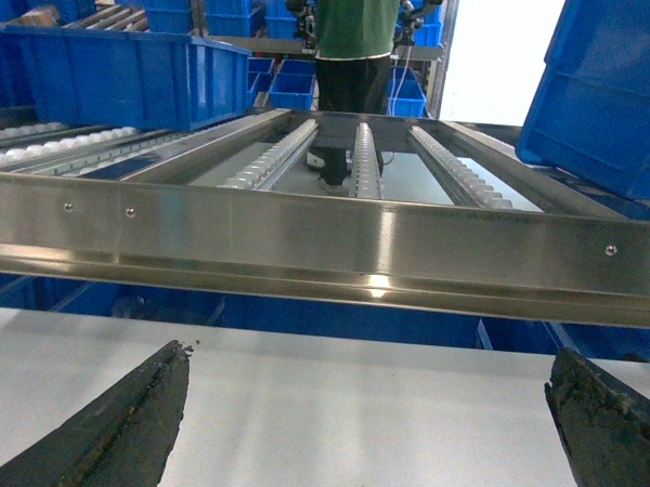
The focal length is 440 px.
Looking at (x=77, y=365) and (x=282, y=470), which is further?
(x=77, y=365)

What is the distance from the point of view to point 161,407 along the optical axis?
0.087 metres

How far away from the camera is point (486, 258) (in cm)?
36.1

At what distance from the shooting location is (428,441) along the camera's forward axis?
35.7 centimetres

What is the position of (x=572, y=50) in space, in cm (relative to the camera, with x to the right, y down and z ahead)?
(27.9, -21.8, 48.9)

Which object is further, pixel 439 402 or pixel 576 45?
pixel 576 45

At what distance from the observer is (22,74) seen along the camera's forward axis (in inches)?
35.43

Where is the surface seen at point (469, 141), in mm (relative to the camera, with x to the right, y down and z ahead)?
(304, -215, 914)

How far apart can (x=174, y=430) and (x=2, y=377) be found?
1.364 feet

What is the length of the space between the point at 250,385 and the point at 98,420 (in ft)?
1.142

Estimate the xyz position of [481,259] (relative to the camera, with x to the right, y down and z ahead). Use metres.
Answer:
(0.131, 0.013, 0.361)

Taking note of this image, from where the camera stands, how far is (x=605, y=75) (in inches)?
17.70

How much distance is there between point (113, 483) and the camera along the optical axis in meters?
0.073

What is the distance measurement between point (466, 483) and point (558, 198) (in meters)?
0.334

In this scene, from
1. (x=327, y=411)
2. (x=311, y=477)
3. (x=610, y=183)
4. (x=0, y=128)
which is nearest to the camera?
(x=311, y=477)

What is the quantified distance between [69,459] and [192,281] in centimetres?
33.5

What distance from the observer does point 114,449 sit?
0.238 ft

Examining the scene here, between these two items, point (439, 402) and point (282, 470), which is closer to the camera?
point (282, 470)

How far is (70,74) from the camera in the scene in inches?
33.05

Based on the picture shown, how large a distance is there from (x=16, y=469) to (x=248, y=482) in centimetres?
29.7

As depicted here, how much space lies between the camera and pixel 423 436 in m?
0.360

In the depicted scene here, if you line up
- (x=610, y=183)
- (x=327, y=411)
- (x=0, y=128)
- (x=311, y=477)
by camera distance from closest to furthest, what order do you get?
(x=311, y=477) < (x=327, y=411) < (x=610, y=183) < (x=0, y=128)

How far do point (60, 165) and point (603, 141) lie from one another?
718mm
